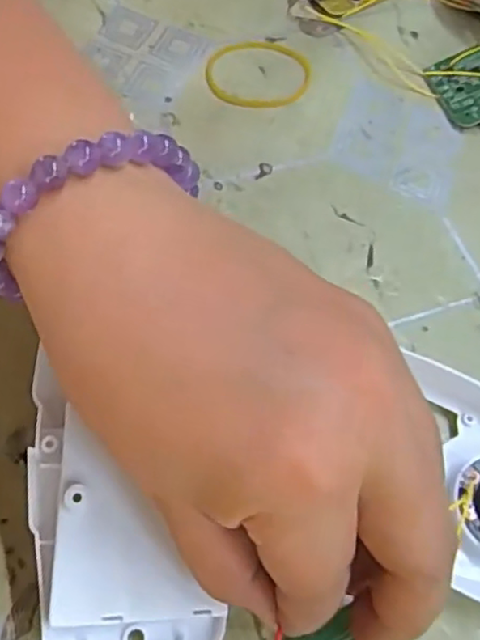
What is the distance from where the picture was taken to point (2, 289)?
0.525ft

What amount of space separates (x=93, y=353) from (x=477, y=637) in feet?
0.470

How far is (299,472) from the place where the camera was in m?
0.121

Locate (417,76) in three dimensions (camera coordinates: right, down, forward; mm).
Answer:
(88, -121, 294)

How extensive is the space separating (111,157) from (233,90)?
0.153 m

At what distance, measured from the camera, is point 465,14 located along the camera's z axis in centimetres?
31.5

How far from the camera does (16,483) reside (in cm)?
20.3

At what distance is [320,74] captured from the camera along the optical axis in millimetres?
288

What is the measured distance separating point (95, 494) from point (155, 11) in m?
0.241

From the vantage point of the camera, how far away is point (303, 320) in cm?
13.3

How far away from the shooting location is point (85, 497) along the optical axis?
0.174 metres

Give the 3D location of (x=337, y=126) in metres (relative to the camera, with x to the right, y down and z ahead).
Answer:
(0.045, -0.089, 0.276)

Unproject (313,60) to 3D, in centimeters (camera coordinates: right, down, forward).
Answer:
(3.6, -12.9, 29.4)

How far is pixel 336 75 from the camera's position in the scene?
29.0 centimetres

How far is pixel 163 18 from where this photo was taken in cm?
30.1

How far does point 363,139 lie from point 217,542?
0.190 meters
